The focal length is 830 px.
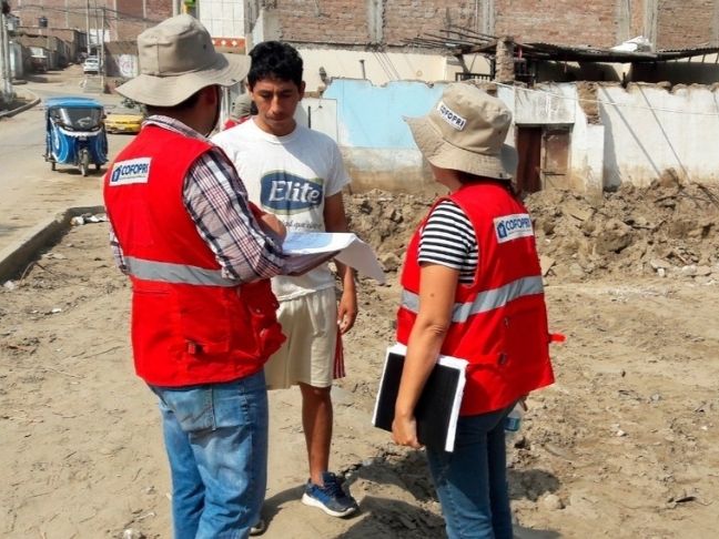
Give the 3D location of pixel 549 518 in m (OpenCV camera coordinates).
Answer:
(0.97, 1.28, 4.22)

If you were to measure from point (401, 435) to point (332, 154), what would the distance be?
4.70 ft

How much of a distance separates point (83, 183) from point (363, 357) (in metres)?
11.0

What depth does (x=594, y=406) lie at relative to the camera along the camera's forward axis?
19.6 feet

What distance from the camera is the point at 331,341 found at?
11.4 ft

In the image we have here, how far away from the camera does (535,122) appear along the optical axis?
42.7ft

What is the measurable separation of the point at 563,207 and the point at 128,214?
34.3 ft

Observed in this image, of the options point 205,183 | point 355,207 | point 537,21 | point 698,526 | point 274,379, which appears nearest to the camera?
point 205,183

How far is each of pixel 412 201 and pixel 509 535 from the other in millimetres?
10178

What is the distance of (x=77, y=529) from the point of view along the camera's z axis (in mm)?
3475

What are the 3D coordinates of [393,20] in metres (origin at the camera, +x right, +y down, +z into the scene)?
(0.85, -6.27, 20.83)

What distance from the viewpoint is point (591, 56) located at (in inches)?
619

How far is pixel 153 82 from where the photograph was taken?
2420 millimetres

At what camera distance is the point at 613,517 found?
4.29m

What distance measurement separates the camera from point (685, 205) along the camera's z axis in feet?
40.5

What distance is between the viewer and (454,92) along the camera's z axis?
2480 mm

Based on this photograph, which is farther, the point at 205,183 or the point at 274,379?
the point at 274,379

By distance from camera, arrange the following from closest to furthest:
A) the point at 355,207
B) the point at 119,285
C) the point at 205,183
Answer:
1. the point at 205,183
2. the point at 119,285
3. the point at 355,207

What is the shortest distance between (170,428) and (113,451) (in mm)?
1696

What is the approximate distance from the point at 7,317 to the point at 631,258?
801cm

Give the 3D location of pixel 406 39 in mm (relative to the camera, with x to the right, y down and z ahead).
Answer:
(1163, -5674, 20390)

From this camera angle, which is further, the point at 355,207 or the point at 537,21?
the point at 537,21

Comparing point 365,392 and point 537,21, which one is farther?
point 537,21
